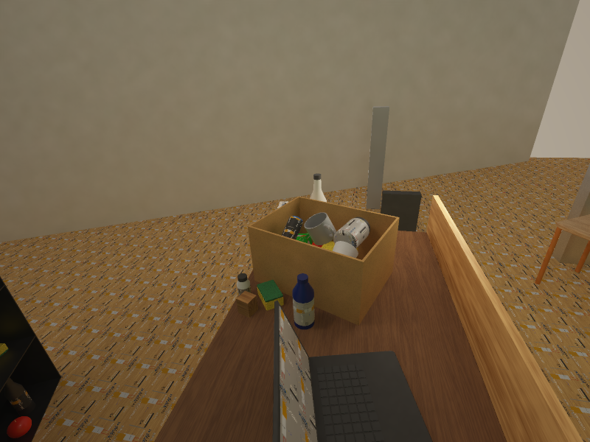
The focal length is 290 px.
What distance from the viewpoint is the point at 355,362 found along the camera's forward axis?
72.0cm

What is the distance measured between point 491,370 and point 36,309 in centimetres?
258.0

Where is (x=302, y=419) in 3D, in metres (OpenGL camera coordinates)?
(0.014, -0.359, -0.526)

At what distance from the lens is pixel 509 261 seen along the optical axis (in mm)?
2229

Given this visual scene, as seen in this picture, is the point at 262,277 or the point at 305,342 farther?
the point at 262,277

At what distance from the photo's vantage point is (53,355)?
1.635 metres

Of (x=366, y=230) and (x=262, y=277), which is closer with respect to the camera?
(x=366, y=230)

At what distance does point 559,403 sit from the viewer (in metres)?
0.456

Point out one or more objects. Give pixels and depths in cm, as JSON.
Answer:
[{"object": "sponge", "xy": [270, 294], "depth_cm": 91.8}, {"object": "bottle", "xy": [303, 303], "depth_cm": 79.1}, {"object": "jar", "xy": [353, 232], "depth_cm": 90.2}]

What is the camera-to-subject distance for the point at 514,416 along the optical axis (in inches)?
21.44

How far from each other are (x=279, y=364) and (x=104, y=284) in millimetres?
2205

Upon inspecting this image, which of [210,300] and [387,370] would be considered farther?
[210,300]

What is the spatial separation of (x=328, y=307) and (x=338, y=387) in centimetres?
24.9

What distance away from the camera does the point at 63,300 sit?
2057mm

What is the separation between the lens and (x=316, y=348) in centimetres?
77.5

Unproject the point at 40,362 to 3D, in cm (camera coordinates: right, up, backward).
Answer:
(-125.6, -70.0, -143.7)

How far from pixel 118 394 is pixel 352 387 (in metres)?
1.322

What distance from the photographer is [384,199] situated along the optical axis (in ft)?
8.188
